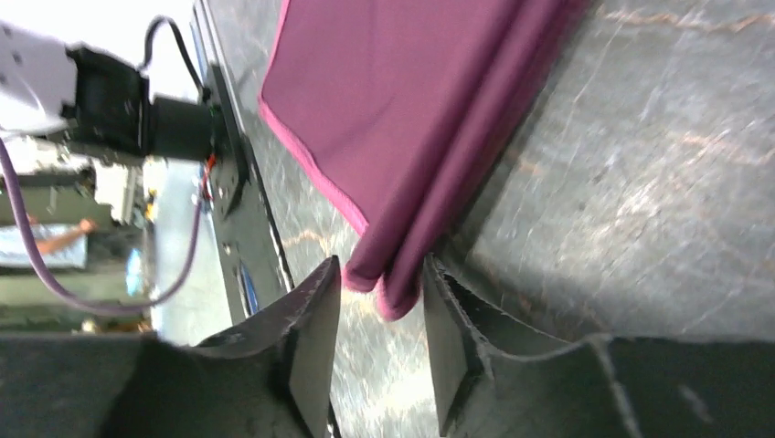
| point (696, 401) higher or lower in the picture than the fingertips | lower |
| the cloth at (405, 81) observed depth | 17 cm |
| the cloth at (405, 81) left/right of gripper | right |
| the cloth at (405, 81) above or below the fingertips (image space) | above |
